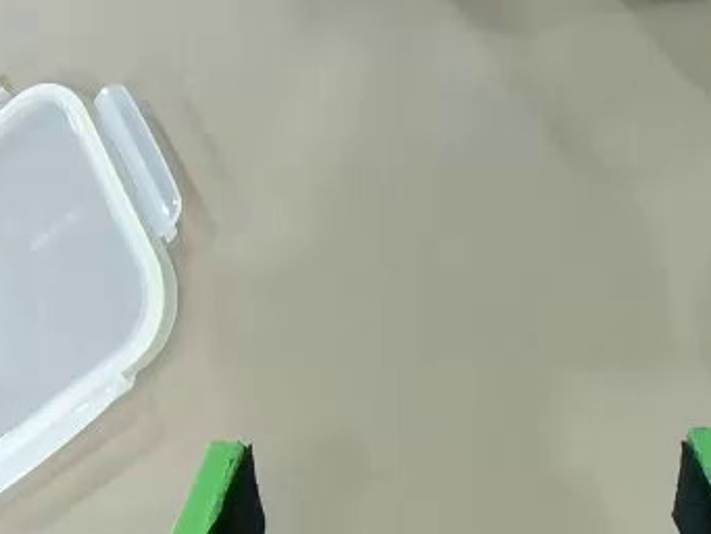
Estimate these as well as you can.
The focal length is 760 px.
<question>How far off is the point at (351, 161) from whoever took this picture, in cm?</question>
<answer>Roughly 26.7 centimetres from the viewpoint.</answer>
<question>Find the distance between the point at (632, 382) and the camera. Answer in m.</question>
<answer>Roughly 0.237 metres.</answer>
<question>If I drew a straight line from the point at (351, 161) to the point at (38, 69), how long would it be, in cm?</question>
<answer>The distance is about 15.3 centimetres.</answer>
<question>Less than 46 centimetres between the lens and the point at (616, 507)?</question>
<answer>yes</answer>
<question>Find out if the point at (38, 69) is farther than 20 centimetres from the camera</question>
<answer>yes</answer>
